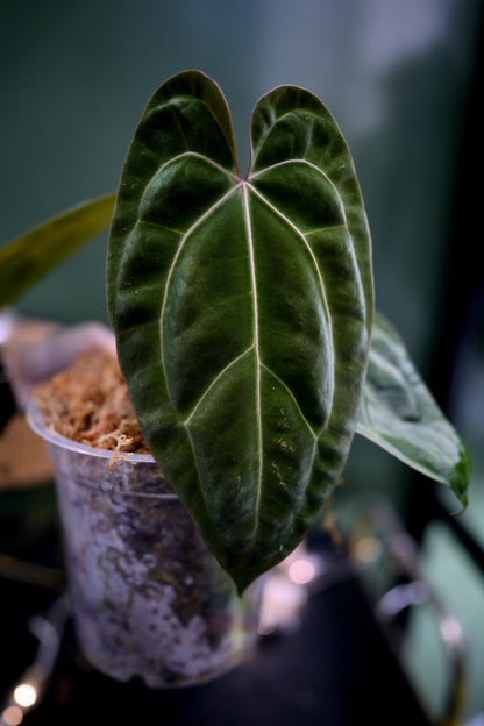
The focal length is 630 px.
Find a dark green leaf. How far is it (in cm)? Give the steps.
Position in the image: (241, 312)
Opposite edges: (203, 75), (258, 574)
Apparent size = √((258 - 203)² + (574 - 75)²) = 502 px
Actual size ≈ 16.6 cm
Depth = focal length × actual size / apparent size = 630 × 16.6 / 502 = 20.8 cm
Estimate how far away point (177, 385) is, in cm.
20.2
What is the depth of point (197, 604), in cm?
25.4
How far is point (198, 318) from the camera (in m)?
0.203
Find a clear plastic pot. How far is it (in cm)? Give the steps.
Position in the image: (143, 571)
Opposite edges: (34, 411), (208, 678)
Apparent size = √((208 - 34)² + (678 - 411)²) = 319 px
Actual size ≈ 13.0 cm
Depth = focal length × actual size / apparent size = 630 × 13.0 / 319 = 25.7 cm
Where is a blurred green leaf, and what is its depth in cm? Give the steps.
Position in the image: (410, 414)
Opposite edges: (375, 317), (463, 503)
Apparent size = √((463 - 375)² + (503 - 317)²) = 206 px
Actual size ≈ 8.5 cm
Depth = focal length × actual size / apparent size = 630 × 8.5 / 206 = 26.0 cm
